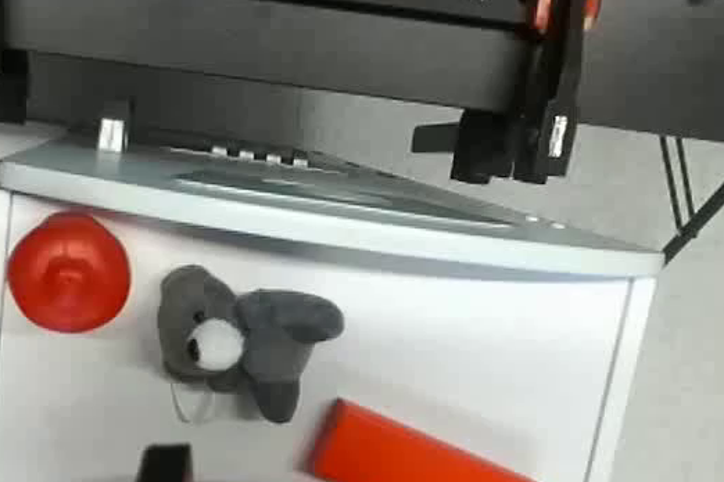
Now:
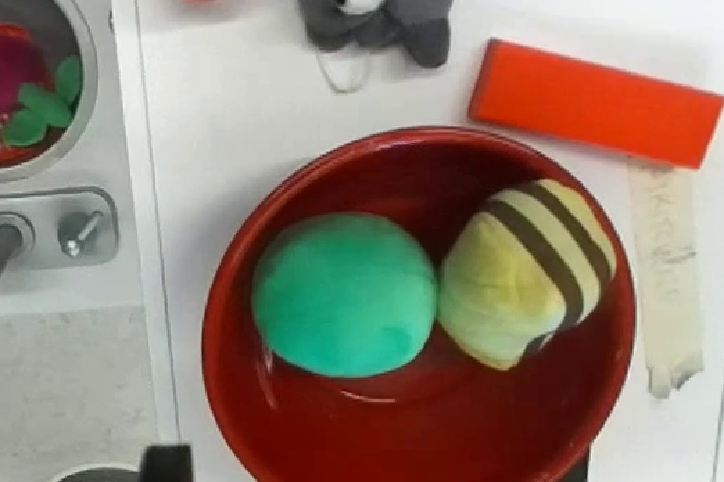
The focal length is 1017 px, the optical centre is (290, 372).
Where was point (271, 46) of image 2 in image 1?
[127, 367]
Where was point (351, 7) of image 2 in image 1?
[204, 364]
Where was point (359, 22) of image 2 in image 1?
[212, 373]
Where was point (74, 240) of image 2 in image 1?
out of view
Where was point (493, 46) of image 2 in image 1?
[339, 406]
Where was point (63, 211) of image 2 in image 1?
out of view
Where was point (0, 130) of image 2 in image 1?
out of view
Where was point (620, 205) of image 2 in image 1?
out of view
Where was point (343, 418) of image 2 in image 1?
out of view
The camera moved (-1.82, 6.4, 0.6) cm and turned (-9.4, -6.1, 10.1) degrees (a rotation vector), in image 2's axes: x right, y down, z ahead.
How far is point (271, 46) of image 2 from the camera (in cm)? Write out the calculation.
Same point in image 1: (127, 367)
Lens distortion: small
Without the rotation = (127, 367) rotated by (9.4, 6.1, -10.1) degrees = (222, 220)
Shift in y = 220 − 46 = 174 px
Pixels from centre = 220 − 372 = -152 px
Depth = (focal length × move down − pixels from centre × move ahead) ÷ shift = (1017 × 6.4 − (-152) × 0.6) ÷ 174 = (6508.8 − (-91.2)) ÷ 174 = 6600 ÷ 174 = 37.9 cm
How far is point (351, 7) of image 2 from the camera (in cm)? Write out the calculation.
Same point in image 1: (204, 364)
Lens distortion: small
Without the rotation = (204, 364) rotated by (9.4, 6.1, -10.1) degrees = (297, 202)
Shift in y = 202 − 7 = 195 px
Pixels from centre = 202 − 372 = -170 px
Depth = (focal length × move down − pixels from centre × move ahead) ÷ shift = (1017 × 6.4 − (-170) × 0.6) ÷ 195 = (6508.8 − (-102)) ÷ 195 = 6610.8 ÷ 195 = 33.9 cm
